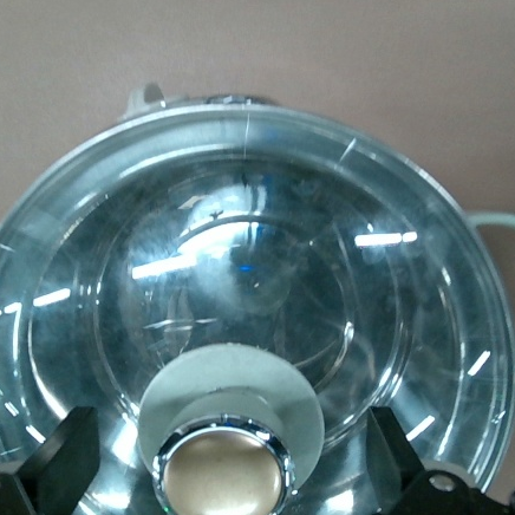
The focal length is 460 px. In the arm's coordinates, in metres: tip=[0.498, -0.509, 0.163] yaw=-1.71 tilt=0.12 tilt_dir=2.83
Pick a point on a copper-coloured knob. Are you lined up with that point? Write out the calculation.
Copper-coloured knob: at (225, 475)
Where the gripper would land: (233, 416)
Offset right in the image ≈ 0.000 m
Offset up in the image ≈ -0.004 m
Image right, in the arm's axes = (cos(yaw), sin(yaw)) = (cos(-1.71), sin(-1.71)) = (-0.139, -0.990)
Image up, in the arm's axes = (-sin(yaw), cos(yaw)) = (0.990, -0.139)
Move = offset right × image right + offset up × image up = 0.000 × (-0.139, -0.990) + (-0.004) × (0.990, -0.139) = (-0.004, 0.001) m
Goal = tip + move = (0.498, -0.509) + (-0.004, 0.001) = (0.494, -0.508) m
Distance to move = √((-0.004)² + 0.001²) = 0.004 m
Lined up (within 0.02 m)? 0.004 < 0.02, so yes
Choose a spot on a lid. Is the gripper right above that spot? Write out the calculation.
Lid: at (236, 262)
Where the gripper would land: (233, 416)
Offset right in the image ≈ -0.002 m
Offset up in the image ≈ 0.042 m
Image right, in the arm's axes = (cos(yaw), sin(yaw)) = (cos(-1.71), sin(-1.71)) = (-0.139, -0.990)
Image up, in the arm's axes = (-sin(yaw), cos(yaw)) = (0.990, -0.139)
Move = offset right × image right + offset up × image up = -0.002 × (-0.139, -0.990) + 0.042 × (0.990, -0.139) = (0.042, -0.004) m
Goal = tip + move = (0.498, -0.509) + (0.042, -0.004) = (0.540, -0.513) m
Distance to move = √(0.042² + (-0.004)²) = 0.042 m
Lined up (within 0.02 m)? 0.042 ≥ 0.02, so no
